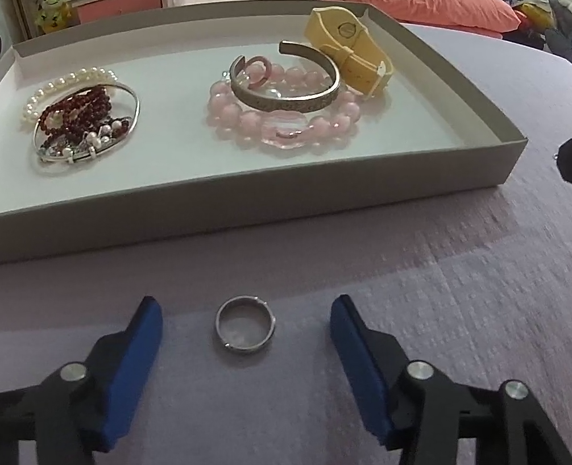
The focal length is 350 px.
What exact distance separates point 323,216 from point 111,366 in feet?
0.354

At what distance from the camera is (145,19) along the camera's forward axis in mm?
229

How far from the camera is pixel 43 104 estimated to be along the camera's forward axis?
19.2cm

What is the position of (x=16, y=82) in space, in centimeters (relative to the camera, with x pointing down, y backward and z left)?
(-12.4, -20.6, 22.1)

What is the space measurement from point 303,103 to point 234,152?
1.88 inches

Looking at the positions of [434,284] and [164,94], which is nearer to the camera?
[434,284]

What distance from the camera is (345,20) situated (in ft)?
0.742

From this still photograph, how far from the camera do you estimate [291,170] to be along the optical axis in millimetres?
123

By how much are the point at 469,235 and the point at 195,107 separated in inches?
6.68

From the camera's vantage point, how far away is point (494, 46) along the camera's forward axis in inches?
13.78

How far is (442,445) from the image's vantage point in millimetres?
56

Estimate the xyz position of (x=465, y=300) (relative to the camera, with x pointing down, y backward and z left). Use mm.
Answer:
(30, -136, -79)

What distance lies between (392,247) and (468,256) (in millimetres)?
40

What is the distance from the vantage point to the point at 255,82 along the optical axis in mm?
206

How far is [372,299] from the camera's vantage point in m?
0.134

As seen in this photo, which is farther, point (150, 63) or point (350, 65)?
point (150, 63)

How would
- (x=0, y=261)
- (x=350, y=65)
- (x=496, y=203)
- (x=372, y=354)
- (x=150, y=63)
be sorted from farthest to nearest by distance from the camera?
1. (x=150, y=63)
2. (x=350, y=65)
3. (x=496, y=203)
4. (x=0, y=261)
5. (x=372, y=354)

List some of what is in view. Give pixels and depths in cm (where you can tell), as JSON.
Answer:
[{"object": "small silver band ring", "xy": [245, 324]}, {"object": "white pearl bracelet", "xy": [71, 78]}, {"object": "small pink ring", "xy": [257, 70]}, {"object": "yellow strap watch", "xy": [348, 49]}, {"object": "grey metal open cuff", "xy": [289, 103], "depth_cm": 18.1}, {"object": "thin silver bangle", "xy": [112, 142]}]
